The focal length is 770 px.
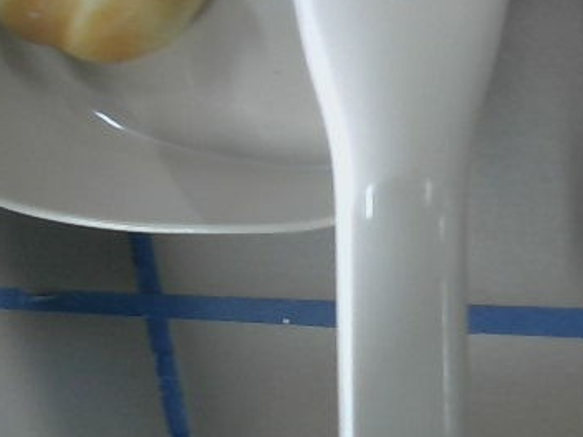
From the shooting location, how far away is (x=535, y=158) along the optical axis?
0.694 ft

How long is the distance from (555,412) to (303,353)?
8.6cm

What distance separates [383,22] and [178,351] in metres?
0.20

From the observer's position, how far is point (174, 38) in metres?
0.24

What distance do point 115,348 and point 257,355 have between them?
6.3 cm

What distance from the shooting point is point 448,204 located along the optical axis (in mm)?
126

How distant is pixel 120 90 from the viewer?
0.26 metres

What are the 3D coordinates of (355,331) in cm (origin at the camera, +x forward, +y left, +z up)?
(12.8, -1.1, -1.9)

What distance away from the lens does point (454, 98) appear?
0.12 metres

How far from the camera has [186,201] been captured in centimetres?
24.7

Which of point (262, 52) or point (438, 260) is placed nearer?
point (438, 260)

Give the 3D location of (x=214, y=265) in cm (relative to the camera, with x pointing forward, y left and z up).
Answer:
(27.1, 2.7, -1.7)

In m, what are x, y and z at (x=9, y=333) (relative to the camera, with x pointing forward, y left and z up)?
(0.327, 0.117, -0.048)

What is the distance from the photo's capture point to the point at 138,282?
0.943 ft

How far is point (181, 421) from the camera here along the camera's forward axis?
0.987 ft

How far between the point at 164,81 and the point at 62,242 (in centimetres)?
8.6

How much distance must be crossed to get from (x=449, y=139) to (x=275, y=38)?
0.12 meters

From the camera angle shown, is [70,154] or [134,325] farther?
[134,325]

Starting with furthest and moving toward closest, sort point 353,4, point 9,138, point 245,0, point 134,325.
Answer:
point 134,325 > point 9,138 > point 245,0 > point 353,4

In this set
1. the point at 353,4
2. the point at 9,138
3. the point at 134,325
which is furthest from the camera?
the point at 134,325

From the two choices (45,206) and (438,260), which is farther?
(45,206)

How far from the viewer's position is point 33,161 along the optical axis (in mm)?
255

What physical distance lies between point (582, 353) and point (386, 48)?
0.460ft
